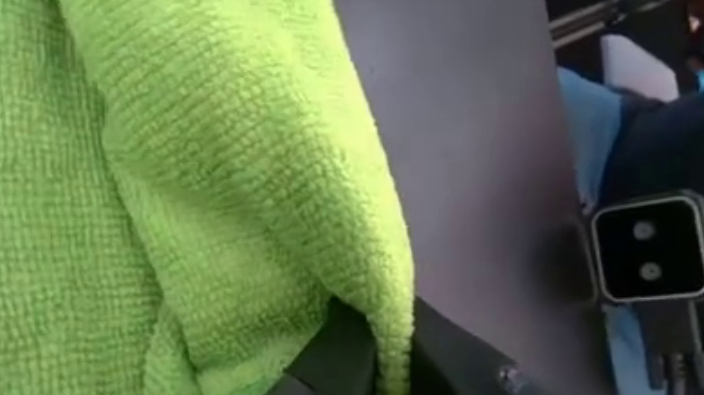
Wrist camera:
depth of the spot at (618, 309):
11 inches
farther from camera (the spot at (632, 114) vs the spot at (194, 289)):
The spot at (632, 114)
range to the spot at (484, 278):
8 inches
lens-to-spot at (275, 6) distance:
4 inches
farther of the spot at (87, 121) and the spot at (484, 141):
The spot at (484, 141)
